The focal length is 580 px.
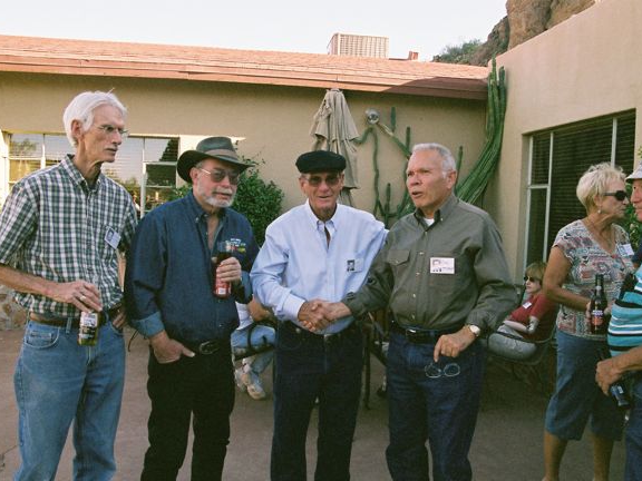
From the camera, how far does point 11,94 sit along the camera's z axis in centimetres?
905

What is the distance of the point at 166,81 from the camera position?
929cm

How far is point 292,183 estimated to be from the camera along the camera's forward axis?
381 inches

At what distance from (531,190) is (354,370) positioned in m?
6.41

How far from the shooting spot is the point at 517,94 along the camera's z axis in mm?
8987

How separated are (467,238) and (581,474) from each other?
7.50 ft

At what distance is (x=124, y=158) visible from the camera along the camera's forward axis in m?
9.51

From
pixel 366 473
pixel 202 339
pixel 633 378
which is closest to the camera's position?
pixel 633 378

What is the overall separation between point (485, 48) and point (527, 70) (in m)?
19.1

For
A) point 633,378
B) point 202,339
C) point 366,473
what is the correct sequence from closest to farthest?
point 633,378
point 202,339
point 366,473

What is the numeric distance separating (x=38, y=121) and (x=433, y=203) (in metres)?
7.97

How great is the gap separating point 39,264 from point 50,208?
0.86 ft

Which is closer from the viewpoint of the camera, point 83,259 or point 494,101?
point 83,259

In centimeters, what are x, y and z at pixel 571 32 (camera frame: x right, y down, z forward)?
(324, -269, 752)

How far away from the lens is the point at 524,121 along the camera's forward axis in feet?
28.7

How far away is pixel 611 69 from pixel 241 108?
5.44 meters

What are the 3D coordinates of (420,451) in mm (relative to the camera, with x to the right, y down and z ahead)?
(543, 1150, 3169)

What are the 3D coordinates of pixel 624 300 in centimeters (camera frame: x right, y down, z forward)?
(144, 28, 274)

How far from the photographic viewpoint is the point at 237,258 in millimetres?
3354

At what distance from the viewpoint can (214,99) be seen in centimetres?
945

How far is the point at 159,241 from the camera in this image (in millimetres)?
3051

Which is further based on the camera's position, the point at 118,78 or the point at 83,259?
the point at 118,78

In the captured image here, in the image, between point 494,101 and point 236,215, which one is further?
point 494,101
